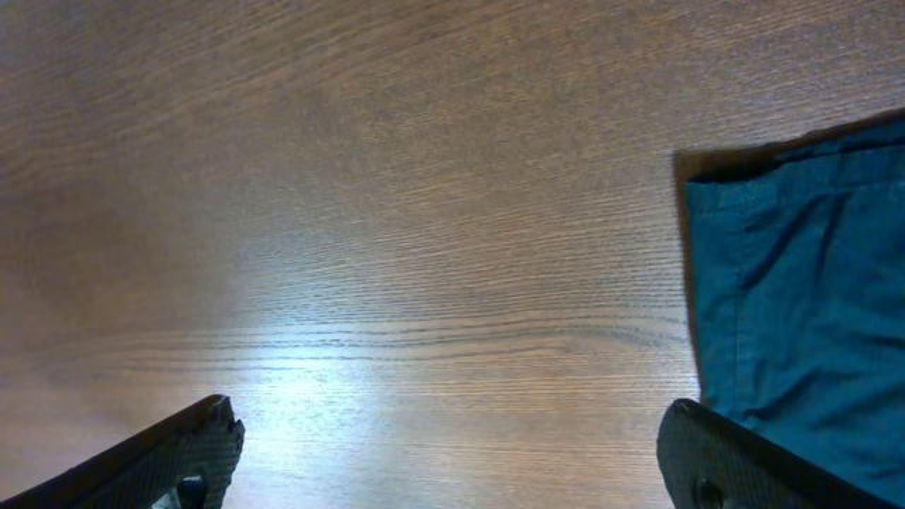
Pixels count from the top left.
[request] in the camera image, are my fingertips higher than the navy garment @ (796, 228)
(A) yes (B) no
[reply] (B) no
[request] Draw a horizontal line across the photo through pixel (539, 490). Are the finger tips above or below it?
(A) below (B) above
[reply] (B) above
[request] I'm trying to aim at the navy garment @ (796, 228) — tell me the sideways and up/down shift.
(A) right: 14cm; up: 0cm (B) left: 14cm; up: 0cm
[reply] (A) right: 14cm; up: 0cm
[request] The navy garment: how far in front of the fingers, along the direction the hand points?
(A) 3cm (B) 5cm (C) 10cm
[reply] (C) 10cm
